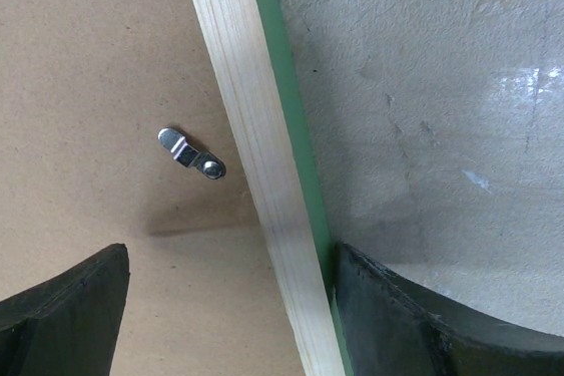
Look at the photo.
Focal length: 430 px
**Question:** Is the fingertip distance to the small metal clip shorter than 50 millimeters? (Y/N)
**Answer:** Y.

